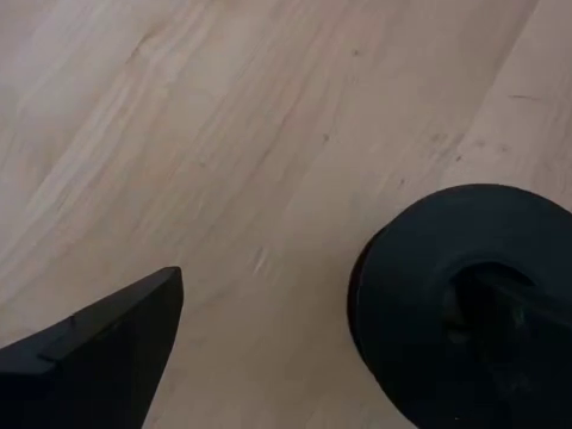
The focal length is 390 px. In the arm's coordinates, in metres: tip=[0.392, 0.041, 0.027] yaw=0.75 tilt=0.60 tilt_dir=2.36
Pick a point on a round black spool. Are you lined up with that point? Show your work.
Round black spool: at (478, 225)
Spot straight below the gripper: (318, 290)
Gap right in the image ~ 0.043 m
Gap up in the image ~ 0.015 m
Image right, in the arm's axes = (cos(yaw), sin(yaw)) = (cos(0.75), sin(0.75)) = (0.732, 0.682)
Image up, in the arm's axes = (-sin(yaw), cos(yaw)) = (-0.682, 0.732)
Move = gap right * image right + gap up * image up = 0.043 * (0.732, 0.682) + 0.015 * (-0.682, 0.732) = (0.021, 0.040) m
Goal = tip + move = (0.392, 0.041) + (0.021, 0.040) = (0.413, 0.081) m
Distance to move = sqrt(0.021**2 + 0.040**2) = 0.045 m
Lined up (within 0.02 m)? 0.045 >= 0.02, so no
